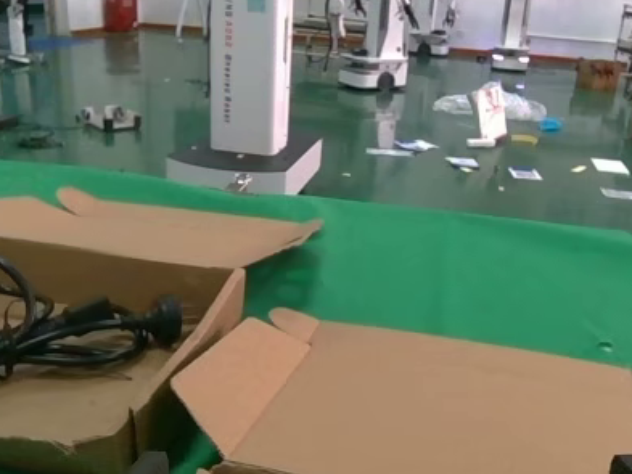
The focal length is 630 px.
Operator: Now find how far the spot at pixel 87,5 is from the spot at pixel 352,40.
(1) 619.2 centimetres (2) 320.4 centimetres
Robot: 2
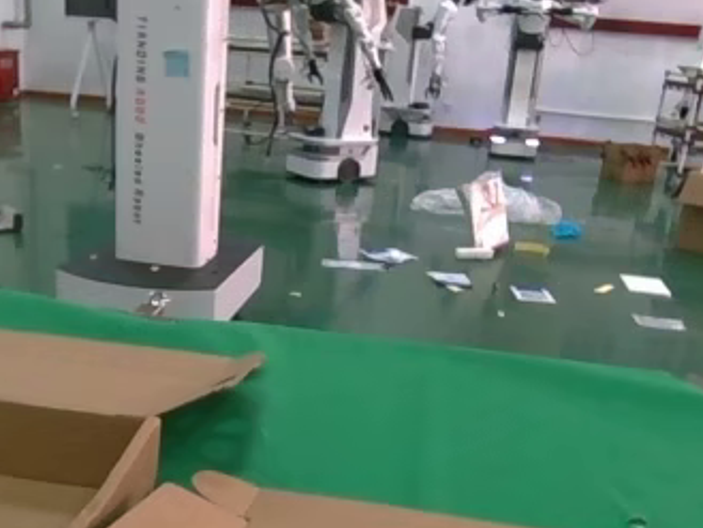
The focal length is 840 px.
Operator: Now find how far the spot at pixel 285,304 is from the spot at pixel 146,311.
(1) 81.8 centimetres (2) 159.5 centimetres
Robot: 1
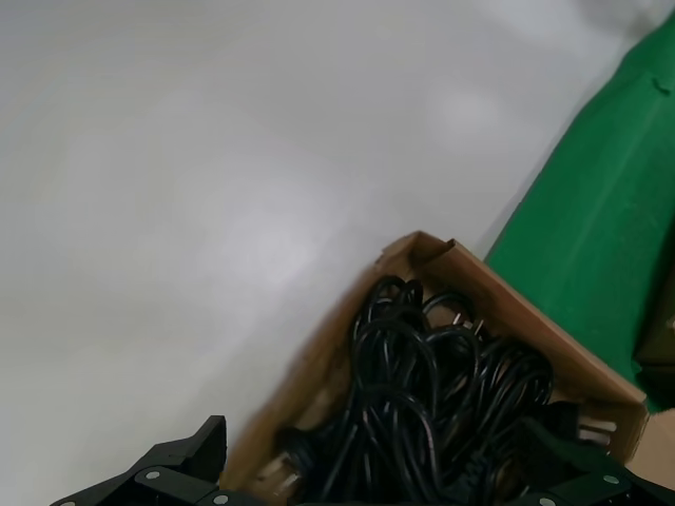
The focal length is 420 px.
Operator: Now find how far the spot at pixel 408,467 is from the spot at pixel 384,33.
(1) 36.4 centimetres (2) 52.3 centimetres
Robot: 1
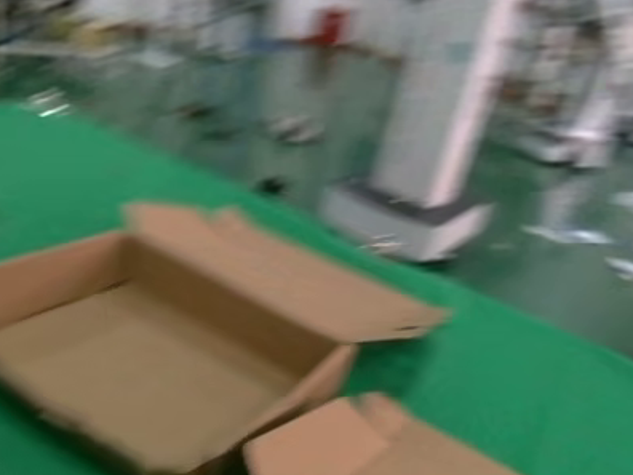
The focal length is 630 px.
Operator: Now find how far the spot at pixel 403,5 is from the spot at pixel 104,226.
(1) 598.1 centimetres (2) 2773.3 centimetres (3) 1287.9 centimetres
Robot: 1
